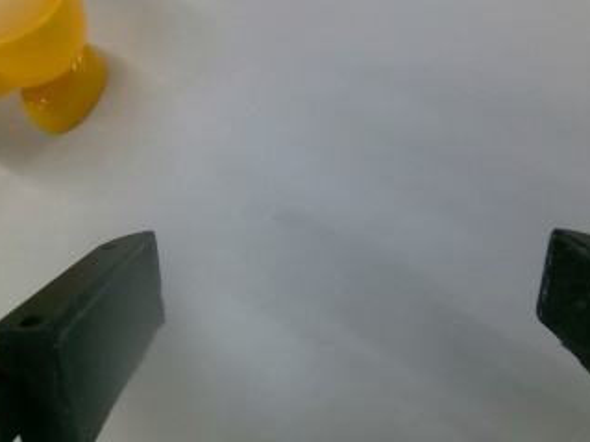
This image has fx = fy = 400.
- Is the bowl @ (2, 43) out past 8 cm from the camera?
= Yes
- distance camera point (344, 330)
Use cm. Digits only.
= 13.8
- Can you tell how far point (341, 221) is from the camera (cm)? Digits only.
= 15.5
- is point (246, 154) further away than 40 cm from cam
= No
